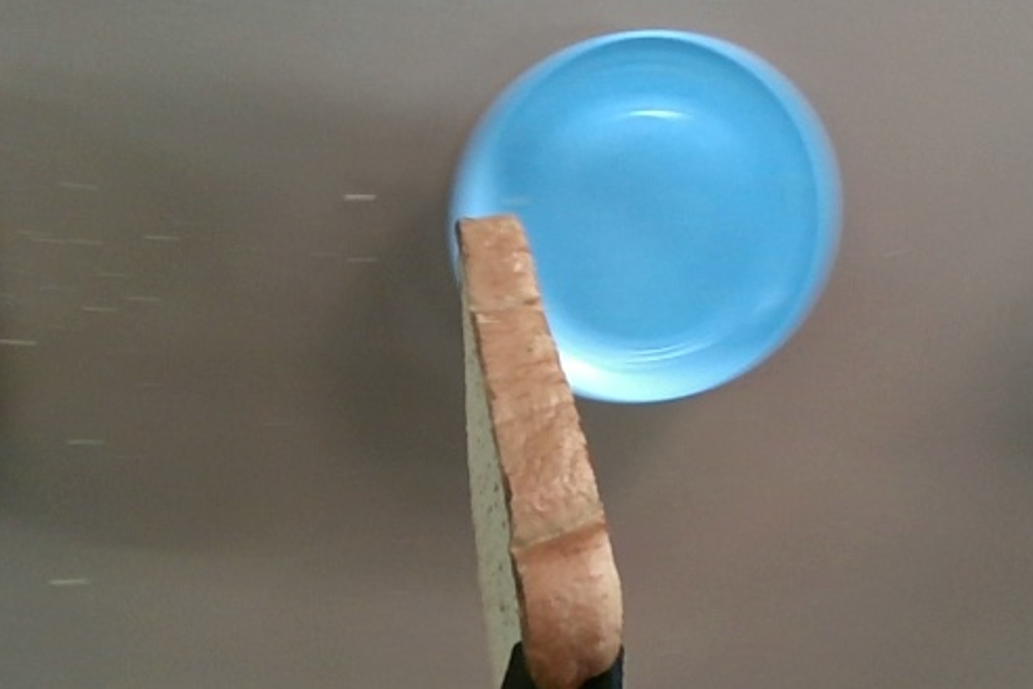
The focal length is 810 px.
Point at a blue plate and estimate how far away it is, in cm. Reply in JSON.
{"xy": [663, 164], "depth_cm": 43.4}
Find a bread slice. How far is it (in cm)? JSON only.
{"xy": [547, 560], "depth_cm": 14.1}
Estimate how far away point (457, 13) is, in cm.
39.4
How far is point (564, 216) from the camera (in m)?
0.44
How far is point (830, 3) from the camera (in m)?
0.42
